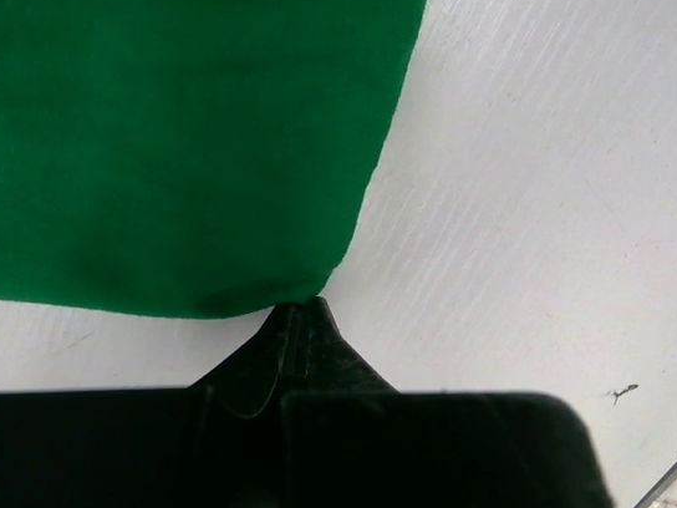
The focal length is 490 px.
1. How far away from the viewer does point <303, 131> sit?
0.124 meters
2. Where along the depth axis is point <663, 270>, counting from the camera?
0.187 meters
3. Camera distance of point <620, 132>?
0.153 meters
